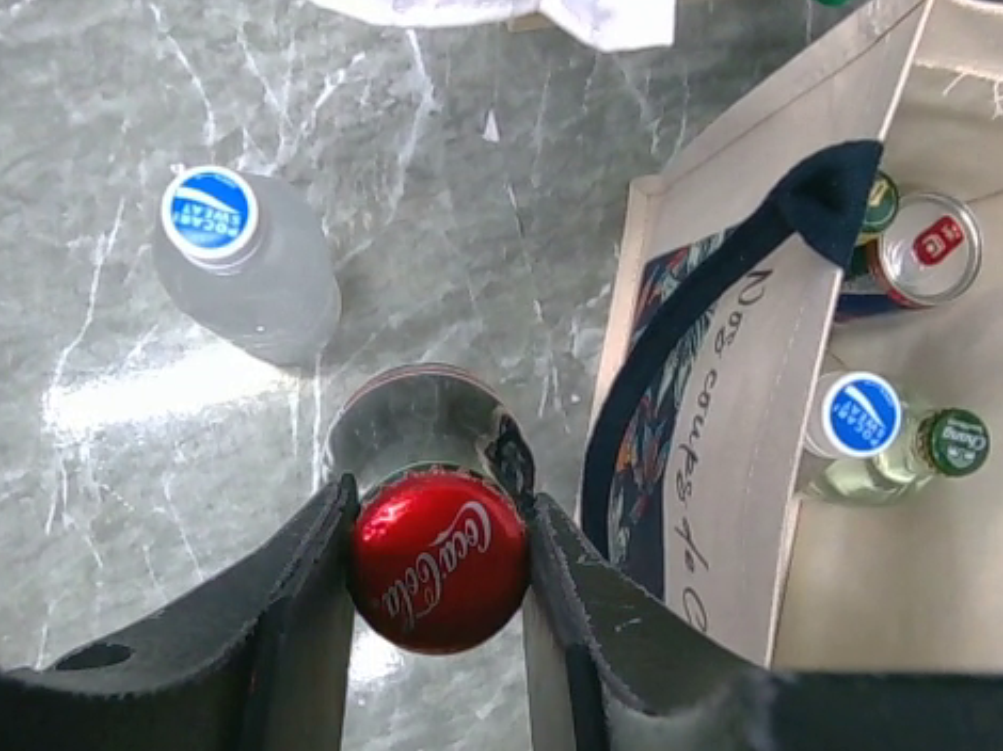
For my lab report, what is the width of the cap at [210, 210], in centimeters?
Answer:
2.9cm, roughly.
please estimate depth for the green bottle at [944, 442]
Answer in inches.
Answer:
Looks like 13.0in.
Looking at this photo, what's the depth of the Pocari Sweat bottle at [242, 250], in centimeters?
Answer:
Close to 26.7cm.
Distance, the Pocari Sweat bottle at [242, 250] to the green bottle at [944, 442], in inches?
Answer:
I get 10.8in.
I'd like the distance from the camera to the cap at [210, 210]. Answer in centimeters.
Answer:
It's roughly 26.0cm from the lens.
